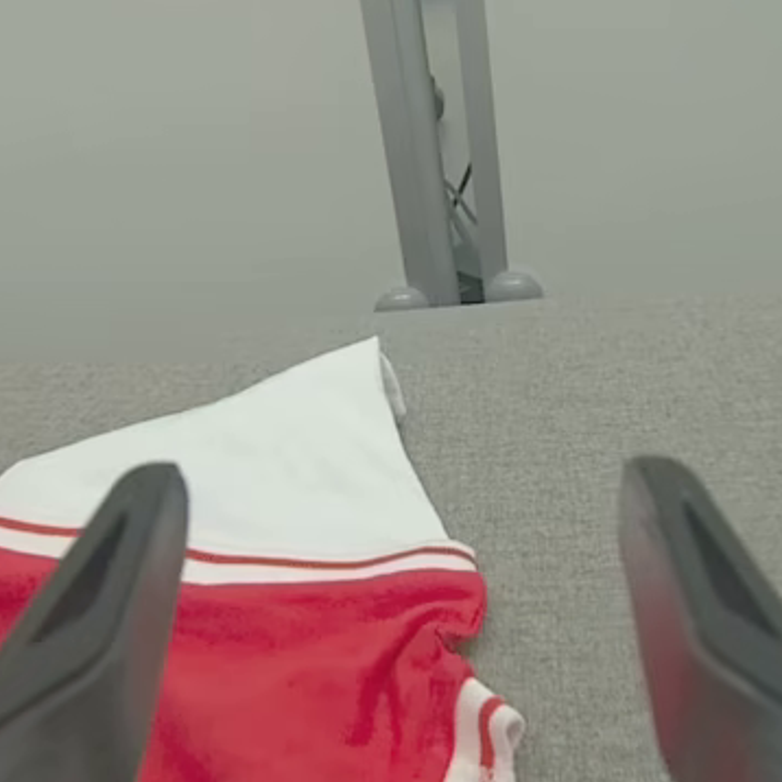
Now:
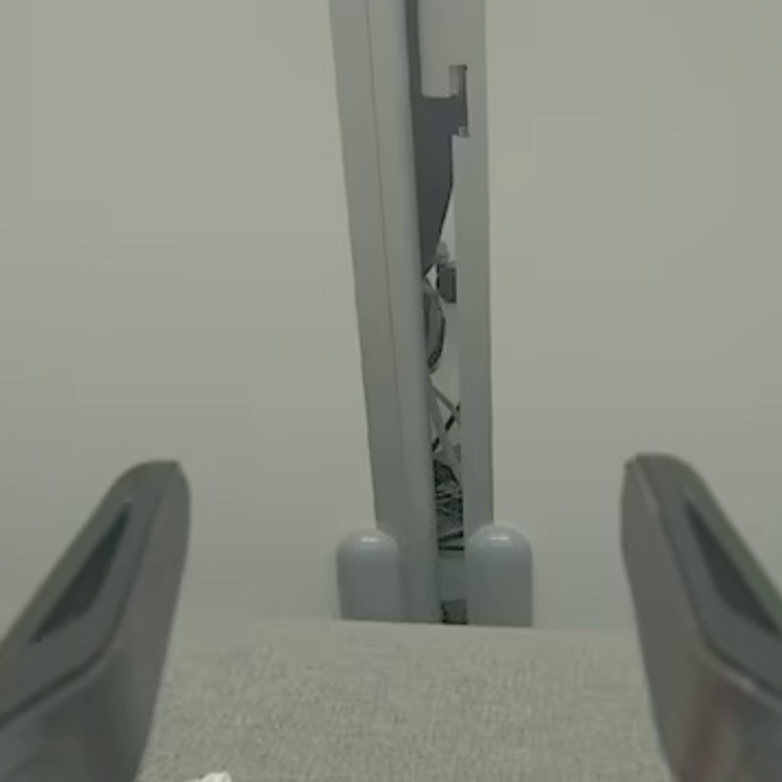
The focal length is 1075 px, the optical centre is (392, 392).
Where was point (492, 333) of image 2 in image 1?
[495, 101]
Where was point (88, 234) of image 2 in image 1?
[130, 46]
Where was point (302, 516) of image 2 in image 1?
[334, 280]
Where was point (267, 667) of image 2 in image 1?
[372, 325]
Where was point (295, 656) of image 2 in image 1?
[391, 317]
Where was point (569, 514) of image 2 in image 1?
[571, 254]
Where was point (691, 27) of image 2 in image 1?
out of view
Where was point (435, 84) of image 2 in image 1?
out of view
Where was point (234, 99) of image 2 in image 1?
out of view
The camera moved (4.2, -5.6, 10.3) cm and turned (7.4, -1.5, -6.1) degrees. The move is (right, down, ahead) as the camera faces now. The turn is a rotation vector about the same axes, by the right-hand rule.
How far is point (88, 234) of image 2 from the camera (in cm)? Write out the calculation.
Match in image 1: (130, 46)
Lens distortion: small
Without the rotation = (130, 46) rotated by (-7.4, 1.5, 6.1) degrees = (197, 172)
Shift in x = 197 - 88 = 109 px
Pixels from centre = 197 - 392 = -195 px
Depth = (focal length × move right - pixels from centre × move ahead) / shift = (1075 × 4.2 - (-195) × 10.3) / 109 = (4515 - (-2008.5)) / 109 = 6523.5 / 109 = 59.8 cm
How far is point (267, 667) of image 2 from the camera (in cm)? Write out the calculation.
Match in image 1: (372, 325)
Lens distortion: small
Without the rotation = (372, 325) rotated by (-7.4, 1.5, 6.1) degrees = (400, 464)
Shift in y = 464 - 667 = -203 px
Pixels from centre = 464 - 392 = 72 px
Depth = (focal length × move down - pixels from centre × move ahead) / shift = (1075 × (-5.6) - 72 × 10.3) / (-203) = (-6020 - 741.6) / (-203) = -6761.6 / (-203) = 33.3 cm
